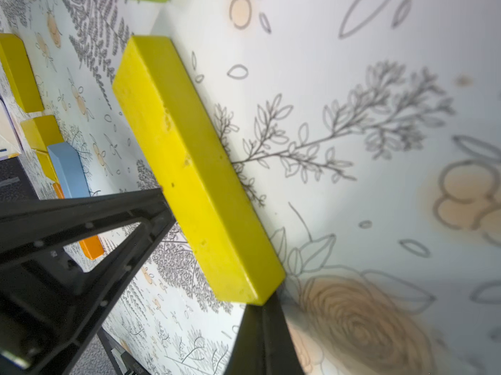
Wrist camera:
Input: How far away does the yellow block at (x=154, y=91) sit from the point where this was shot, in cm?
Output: 7.5 centimeters
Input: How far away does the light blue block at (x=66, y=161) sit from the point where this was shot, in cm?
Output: 20.8 centimeters
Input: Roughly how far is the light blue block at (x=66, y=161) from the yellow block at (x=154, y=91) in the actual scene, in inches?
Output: 7.5 inches
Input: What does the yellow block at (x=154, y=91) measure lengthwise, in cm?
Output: 9.0 centimeters
